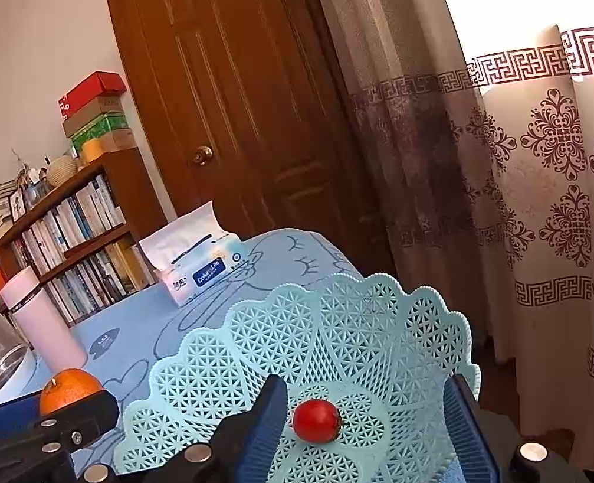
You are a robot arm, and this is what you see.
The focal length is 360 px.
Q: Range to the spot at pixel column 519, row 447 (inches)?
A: Around 2.4 inches.
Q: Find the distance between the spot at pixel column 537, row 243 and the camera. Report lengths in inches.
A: Close to 19.8 inches.
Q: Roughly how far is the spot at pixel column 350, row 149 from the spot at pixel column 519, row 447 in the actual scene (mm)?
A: roughly 1294 millimeters
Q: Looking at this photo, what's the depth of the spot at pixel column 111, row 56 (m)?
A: That's 1.214 meters.
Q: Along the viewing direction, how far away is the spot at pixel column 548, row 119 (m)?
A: Roughly 0.429 meters.
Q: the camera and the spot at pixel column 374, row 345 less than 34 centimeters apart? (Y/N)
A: Y
